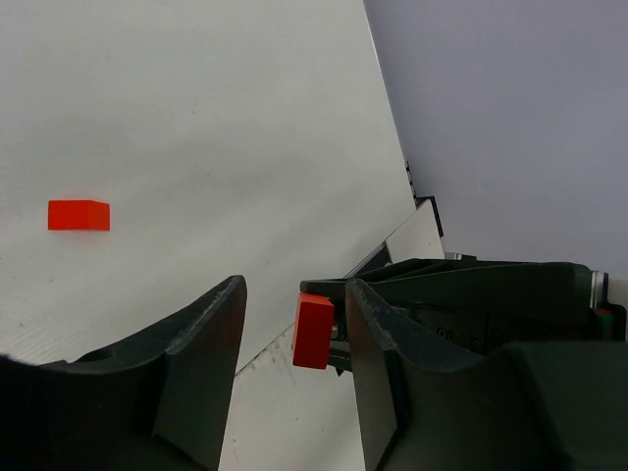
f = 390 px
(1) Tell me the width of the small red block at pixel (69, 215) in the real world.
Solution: 2.4 centimetres
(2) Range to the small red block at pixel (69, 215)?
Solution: 31.4 centimetres
